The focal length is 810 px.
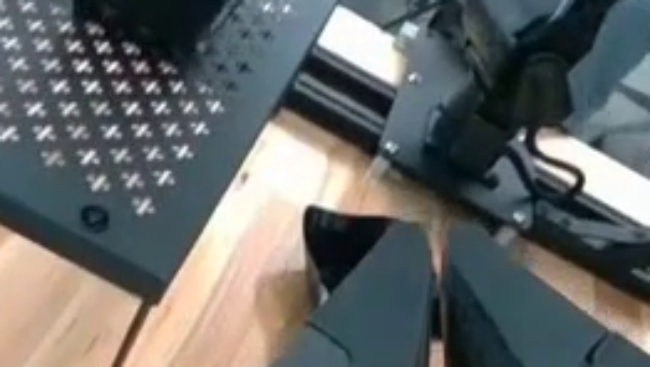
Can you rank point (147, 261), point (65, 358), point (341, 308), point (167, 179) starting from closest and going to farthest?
point (341, 308)
point (147, 261)
point (167, 179)
point (65, 358)

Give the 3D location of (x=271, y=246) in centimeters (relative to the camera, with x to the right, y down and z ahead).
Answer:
(-3.2, 3.7, 49.3)

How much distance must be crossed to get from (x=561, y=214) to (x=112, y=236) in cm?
43.5

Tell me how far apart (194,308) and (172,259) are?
0.635 ft

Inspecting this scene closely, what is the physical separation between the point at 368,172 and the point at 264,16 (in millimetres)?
235

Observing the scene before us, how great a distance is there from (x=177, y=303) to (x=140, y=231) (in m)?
0.190

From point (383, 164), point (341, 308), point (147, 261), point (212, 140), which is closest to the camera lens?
point (341, 308)

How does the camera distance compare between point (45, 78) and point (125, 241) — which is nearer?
point (125, 241)

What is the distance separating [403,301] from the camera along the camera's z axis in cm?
8.1

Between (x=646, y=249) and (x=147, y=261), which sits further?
(x=646, y=249)

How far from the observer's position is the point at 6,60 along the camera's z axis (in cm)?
27.6

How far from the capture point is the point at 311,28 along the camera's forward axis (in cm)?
37.9

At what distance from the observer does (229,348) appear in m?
0.428

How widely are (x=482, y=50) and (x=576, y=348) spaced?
0.503 m

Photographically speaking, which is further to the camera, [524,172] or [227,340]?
[524,172]

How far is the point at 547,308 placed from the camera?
0.079m

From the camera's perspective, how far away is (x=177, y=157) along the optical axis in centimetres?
28.0

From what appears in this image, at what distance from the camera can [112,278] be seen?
248 mm

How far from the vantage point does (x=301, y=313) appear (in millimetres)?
465

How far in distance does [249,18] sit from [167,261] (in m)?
0.150

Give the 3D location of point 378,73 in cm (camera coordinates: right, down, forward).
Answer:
(4.4, -9.1, 65.6)

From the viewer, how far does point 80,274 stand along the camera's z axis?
421 millimetres

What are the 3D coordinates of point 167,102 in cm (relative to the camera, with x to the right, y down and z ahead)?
(-5.7, -3.0, 29.7)
